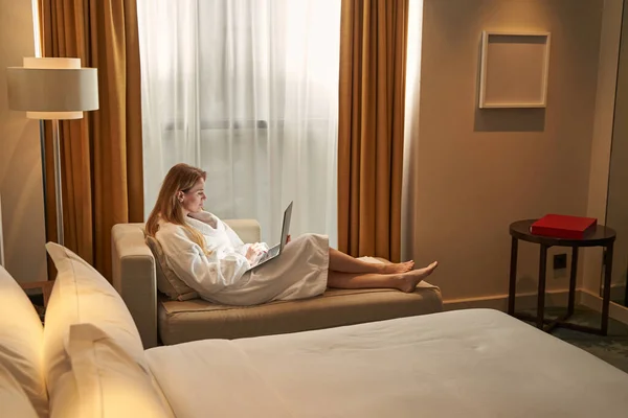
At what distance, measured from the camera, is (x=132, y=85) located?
13.2 ft

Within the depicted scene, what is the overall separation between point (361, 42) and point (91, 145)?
1667mm

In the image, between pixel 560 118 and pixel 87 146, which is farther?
pixel 560 118

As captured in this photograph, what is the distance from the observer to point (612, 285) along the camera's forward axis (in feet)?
15.2

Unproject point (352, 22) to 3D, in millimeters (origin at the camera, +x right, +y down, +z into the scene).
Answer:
(224, -1098, 4348)

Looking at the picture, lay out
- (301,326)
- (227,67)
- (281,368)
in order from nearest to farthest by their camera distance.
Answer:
(281,368), (301,326), (227,67)

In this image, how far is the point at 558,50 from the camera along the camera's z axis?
4613mm

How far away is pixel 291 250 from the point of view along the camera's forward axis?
3689mm

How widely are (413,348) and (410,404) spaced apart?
1.56 ft

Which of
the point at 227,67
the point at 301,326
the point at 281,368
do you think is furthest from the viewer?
the point at 227,67

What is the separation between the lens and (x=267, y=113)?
4.42m

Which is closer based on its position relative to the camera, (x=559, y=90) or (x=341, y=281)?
(x=341, y=281)

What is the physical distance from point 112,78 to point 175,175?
682mm

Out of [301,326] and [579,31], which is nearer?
[301,326]

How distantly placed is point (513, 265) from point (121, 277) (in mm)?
2366

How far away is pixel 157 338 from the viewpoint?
3.47 m

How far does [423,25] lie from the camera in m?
4.34

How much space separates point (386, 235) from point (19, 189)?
2125 millimetres

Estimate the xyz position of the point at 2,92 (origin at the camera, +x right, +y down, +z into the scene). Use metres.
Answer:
(-1.56, -0.59, 3.71)

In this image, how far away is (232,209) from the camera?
14.7 ft

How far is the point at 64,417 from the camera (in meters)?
1.46

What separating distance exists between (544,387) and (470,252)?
245 centimetres

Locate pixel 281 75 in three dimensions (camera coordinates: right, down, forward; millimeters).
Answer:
(-196, -795, 4406)
